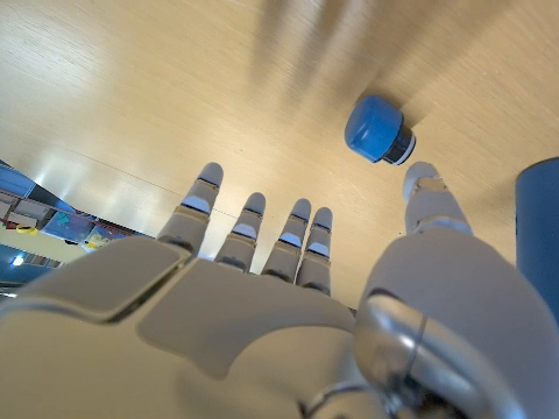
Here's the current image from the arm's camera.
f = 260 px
Say the depth of the rounded blue bottle cap near (376, 134). [cm] Number only.
Answer: 21.1
Determine whether the rounded blue bottle cap near (376, 134) is narrower than 7.7 centimeters.
Answer: yes
